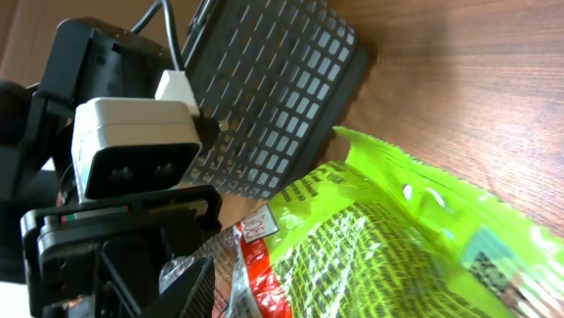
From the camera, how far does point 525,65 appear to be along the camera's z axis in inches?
12.35

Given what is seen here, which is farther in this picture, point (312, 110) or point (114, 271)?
point (312, 110)

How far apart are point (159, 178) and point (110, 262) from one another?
0.135 ft

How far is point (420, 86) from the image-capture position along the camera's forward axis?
42.2 cm

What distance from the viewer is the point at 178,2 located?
733 mm

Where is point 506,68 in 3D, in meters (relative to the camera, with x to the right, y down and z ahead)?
(0.231, -0.094, 0.329)

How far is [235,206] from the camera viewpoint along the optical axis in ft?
2.687

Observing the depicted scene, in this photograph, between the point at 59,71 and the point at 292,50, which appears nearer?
the point at 59,71

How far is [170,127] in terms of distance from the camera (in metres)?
0.129

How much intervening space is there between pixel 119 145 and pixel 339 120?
0.475m

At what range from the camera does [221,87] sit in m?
0.459

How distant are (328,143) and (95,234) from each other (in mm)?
453

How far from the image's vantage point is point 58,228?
13.6cm

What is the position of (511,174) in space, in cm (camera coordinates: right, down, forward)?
(20.5, 1.4, 28.8)

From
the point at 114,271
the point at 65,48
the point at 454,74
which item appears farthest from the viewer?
the point at 454,74

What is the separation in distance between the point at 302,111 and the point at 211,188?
355 millimetres

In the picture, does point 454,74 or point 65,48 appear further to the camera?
point 454,74

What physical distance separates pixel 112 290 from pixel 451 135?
351 mm

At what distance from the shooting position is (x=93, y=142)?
0.112m

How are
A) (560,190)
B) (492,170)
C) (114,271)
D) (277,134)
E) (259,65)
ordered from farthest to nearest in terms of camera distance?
1. (277,134)
2. (259,65)
3. (492,170)
4. (560,190)
5. (114,271)

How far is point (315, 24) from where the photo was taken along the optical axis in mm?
491

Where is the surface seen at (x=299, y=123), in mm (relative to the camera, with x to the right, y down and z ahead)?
(29, -59, 535)

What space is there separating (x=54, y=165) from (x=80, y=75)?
6.6cm
